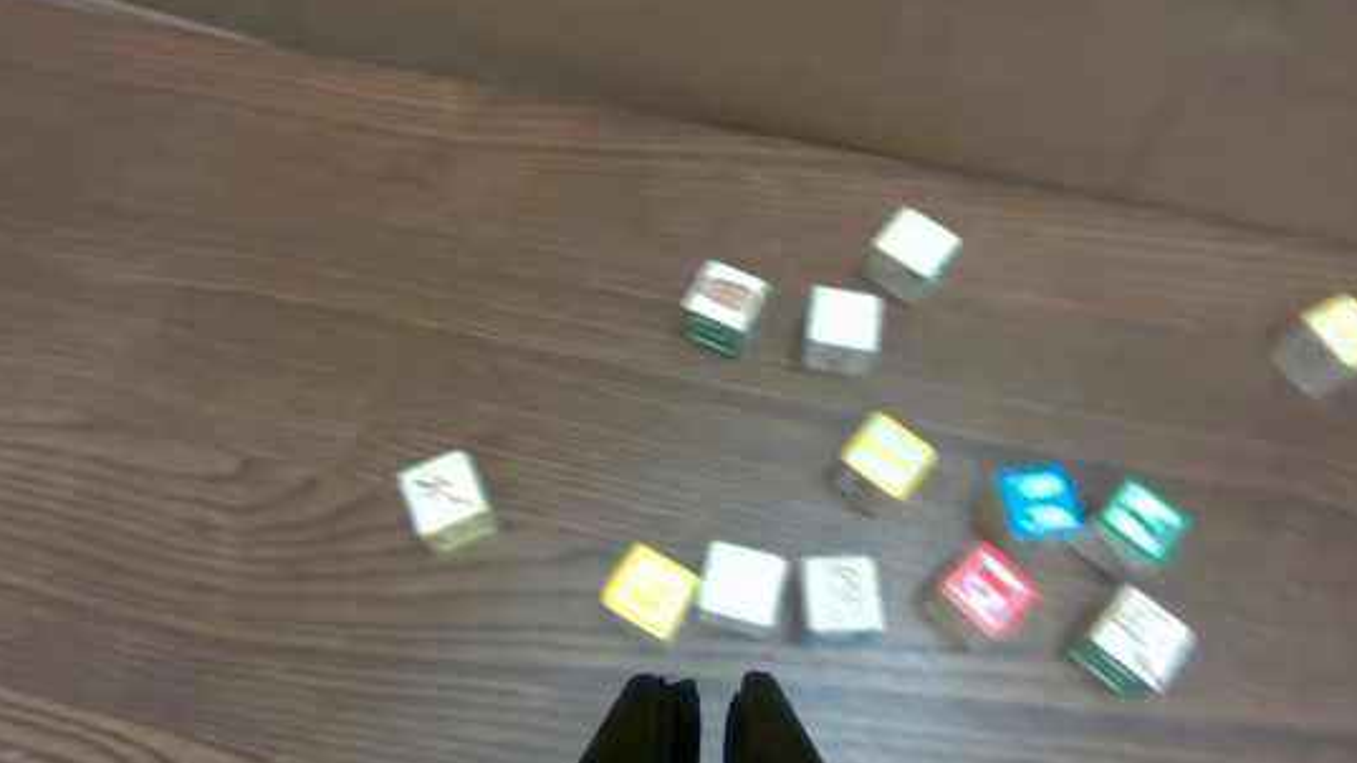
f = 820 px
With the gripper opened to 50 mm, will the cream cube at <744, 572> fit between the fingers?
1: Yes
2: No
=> 1
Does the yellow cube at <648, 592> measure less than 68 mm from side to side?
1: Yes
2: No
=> 1
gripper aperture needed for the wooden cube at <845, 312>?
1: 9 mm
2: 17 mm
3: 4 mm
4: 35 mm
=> 4
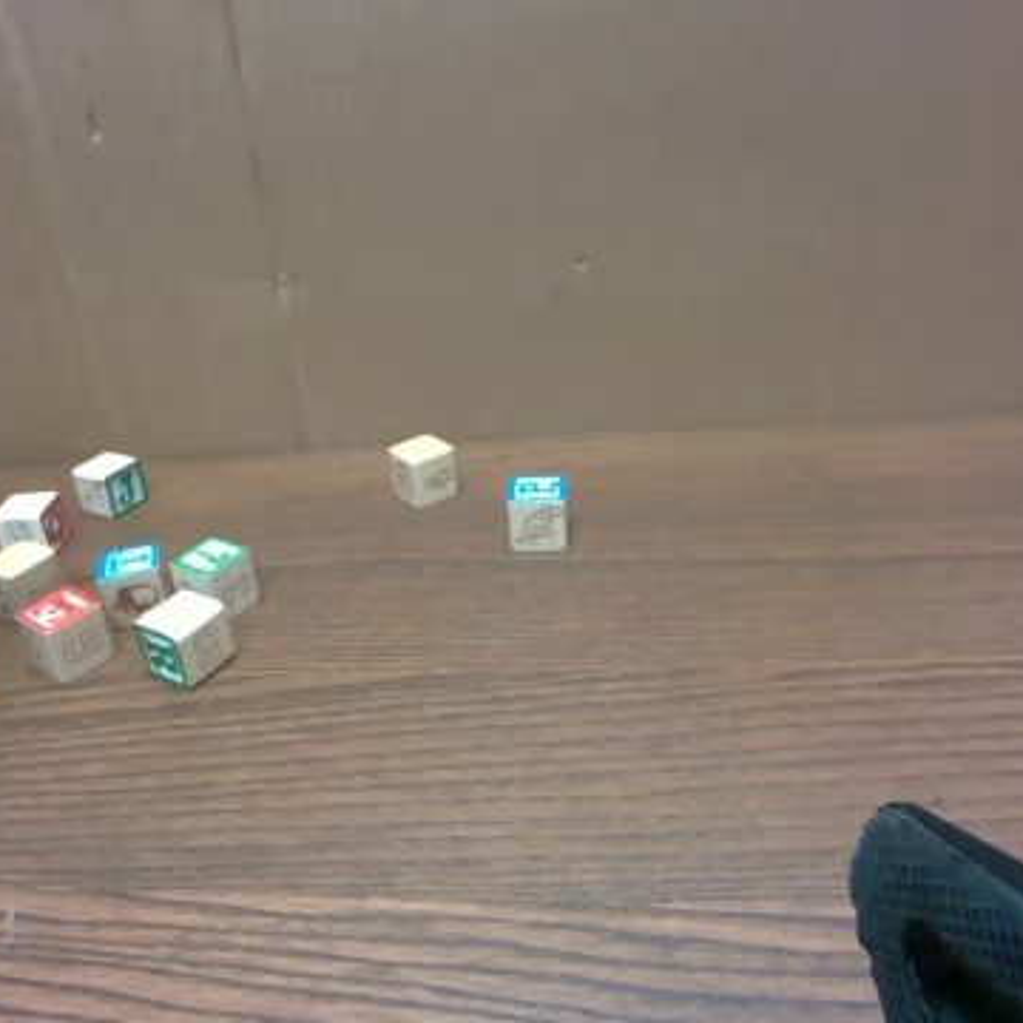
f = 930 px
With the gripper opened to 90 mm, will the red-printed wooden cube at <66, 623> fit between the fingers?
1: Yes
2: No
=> 1
